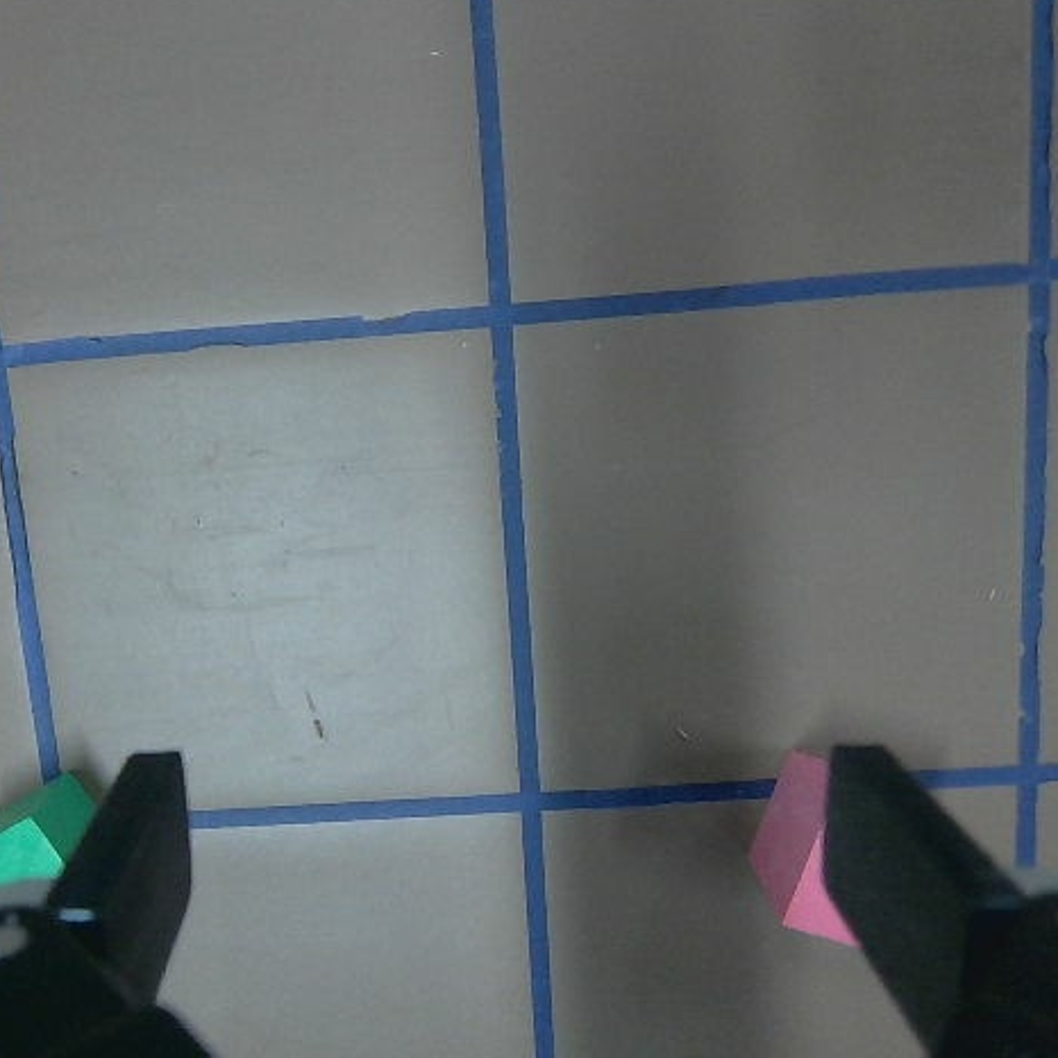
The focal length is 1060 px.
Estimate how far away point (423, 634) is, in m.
0.517
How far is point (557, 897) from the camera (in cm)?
53.8
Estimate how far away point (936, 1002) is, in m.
0.109
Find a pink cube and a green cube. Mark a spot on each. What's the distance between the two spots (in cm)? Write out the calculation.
Pink cube: at (795, 845), depth ≈ 48.3 cm
Green cube: at (28, 836), depth ≈ 50.1 cm
Offset in the image plane ≈ 35.6 cm
Depth offset = 50.1 - 48.3 = 1.8 cm
Total distance = √(offset in the image plane² + depth offset²) = √(35.6² + 1.8²) = 35.6 cm
